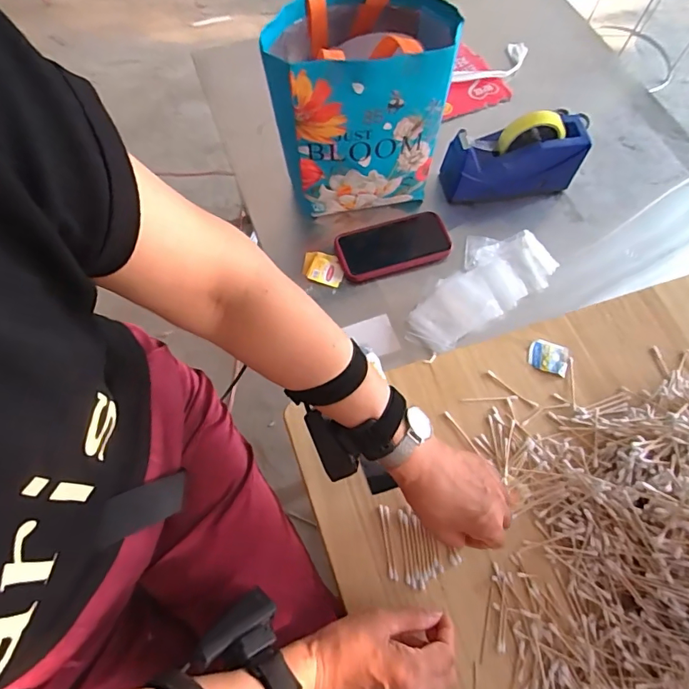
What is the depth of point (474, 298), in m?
0.68
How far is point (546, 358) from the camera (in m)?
0.59
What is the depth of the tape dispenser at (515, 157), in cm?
72.6
